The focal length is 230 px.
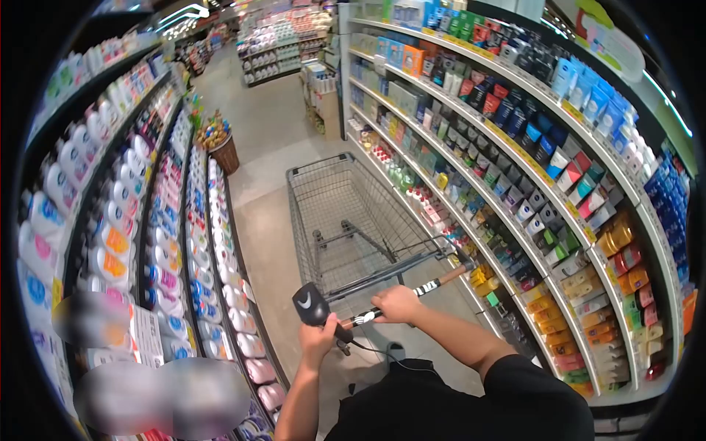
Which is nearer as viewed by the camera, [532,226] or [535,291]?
[532,226]

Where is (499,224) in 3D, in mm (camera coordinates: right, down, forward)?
(739, -34, 1040)

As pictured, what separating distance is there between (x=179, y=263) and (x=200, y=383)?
51.2 centimetres

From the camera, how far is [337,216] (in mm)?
1313

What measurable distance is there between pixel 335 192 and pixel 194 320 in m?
1.021

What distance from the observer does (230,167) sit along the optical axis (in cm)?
192.5

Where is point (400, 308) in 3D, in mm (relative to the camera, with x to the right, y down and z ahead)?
(91, 182, 497)

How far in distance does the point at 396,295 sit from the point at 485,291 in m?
1.052

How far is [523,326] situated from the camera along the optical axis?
1.000 metres

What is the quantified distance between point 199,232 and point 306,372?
115.1cm

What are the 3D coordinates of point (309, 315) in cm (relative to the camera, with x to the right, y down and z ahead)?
(-11.1, 18.1, 44.4)

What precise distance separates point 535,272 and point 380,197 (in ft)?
2.843

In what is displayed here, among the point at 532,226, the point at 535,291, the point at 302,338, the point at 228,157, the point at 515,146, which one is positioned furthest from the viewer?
the point at 228,157

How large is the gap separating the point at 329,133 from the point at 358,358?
2.059 metres

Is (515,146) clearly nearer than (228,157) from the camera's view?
Yes

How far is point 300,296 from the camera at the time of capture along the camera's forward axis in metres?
0.477

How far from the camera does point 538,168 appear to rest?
0.642m

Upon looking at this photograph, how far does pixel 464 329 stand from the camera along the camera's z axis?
0.388m

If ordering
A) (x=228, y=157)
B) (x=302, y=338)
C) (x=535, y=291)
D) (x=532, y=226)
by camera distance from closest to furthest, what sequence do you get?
(x=302, y=338) < (x=532, y=226) < (x=535, y=291) < (x=228, y=157)

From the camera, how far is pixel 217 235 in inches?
51.64

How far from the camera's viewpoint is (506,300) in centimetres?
110.9

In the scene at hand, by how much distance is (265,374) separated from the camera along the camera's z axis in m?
0.936
